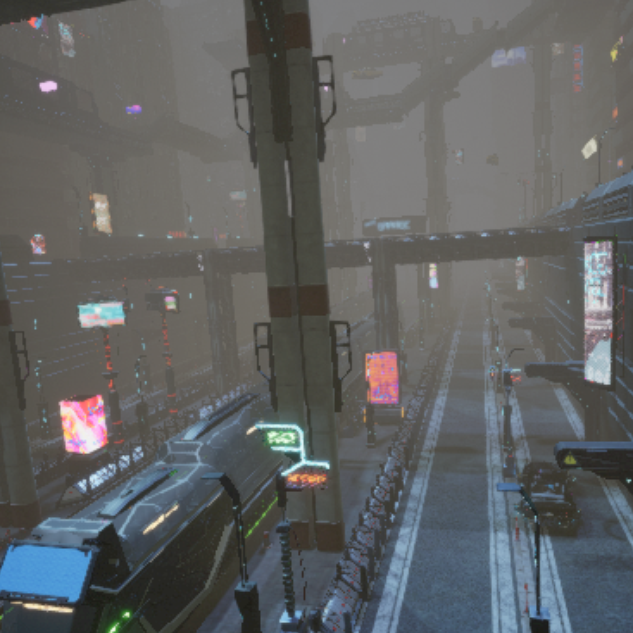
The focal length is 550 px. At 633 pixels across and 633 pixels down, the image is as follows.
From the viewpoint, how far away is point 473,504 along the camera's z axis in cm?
2367

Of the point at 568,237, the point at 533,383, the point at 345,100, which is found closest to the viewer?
the point at 568,237

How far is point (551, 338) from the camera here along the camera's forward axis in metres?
44.2

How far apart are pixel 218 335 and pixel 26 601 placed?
31984 mm

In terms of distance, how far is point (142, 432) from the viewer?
117 feet

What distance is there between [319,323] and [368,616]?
9674 millimetres

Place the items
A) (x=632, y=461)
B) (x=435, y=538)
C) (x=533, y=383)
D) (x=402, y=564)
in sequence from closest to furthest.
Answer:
1. (x=632, y=461)
2. (x=402, y=564)
3. (x=435, y=538)
4. (x=533, y=383)

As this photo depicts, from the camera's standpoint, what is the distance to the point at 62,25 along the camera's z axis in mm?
68411

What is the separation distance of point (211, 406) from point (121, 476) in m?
11.6

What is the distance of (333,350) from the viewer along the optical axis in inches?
790

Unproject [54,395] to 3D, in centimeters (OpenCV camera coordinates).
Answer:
(-2103, 650, 4560)

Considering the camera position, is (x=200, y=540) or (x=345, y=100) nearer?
(x=200, y=540)

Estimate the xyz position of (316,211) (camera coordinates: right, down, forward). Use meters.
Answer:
(0.05, -3.63, 19.39)

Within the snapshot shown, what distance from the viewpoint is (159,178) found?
266 feet

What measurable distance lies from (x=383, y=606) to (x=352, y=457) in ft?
42.6

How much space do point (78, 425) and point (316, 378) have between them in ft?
91.0

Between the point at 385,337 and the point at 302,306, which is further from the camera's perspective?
the point at 385,337

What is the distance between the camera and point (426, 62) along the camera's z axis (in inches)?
2932

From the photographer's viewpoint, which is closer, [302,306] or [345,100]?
[302,306]

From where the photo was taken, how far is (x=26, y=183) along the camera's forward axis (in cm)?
5774

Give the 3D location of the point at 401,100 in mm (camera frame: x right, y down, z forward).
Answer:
(10961, -27360, 70690)

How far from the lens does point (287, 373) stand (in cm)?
2038

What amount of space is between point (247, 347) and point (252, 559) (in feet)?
165
